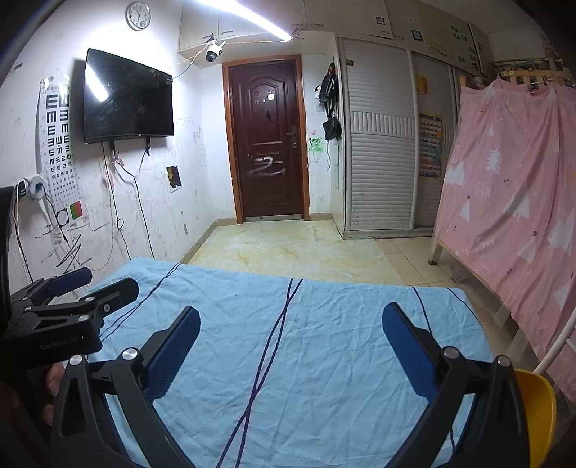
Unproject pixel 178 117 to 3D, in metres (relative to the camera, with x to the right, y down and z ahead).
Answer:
(-1.016, -1.161, 1.568)

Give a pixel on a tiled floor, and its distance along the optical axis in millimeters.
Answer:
(299, 248), 2037 millimeters

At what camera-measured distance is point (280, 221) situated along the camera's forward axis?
8.855 ft

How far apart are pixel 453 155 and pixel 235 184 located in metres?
2.28

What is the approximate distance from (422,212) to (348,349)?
2374 millimetres

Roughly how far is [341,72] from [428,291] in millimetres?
1996

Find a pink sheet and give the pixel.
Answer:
(511, 187)

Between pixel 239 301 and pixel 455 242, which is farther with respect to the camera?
pixel 455 242

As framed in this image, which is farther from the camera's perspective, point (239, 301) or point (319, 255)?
point (319, 255)

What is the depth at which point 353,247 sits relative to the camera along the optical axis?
2.01m

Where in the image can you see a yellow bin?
[540, 407]

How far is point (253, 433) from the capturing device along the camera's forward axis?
0.386 ft

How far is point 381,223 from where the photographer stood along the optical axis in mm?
2090

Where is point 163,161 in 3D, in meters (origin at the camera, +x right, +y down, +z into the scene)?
(-1.002, -0.664, 1.447)

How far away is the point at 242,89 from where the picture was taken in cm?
203.0

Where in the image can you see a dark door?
(268, 144)

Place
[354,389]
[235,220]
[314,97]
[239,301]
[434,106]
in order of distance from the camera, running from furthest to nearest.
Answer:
[235,220] → [314,97] → [434,106] → [239,301] → [354,389]

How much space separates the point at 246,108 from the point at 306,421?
105.99 inches

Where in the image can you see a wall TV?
[126,97]

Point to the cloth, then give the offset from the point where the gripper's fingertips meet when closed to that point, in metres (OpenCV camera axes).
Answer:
(306, 342), offset (0.015, 0.059, 0.074)

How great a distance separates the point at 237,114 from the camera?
7.140 feet

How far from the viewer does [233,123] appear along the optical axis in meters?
2.21

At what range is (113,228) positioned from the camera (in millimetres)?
939
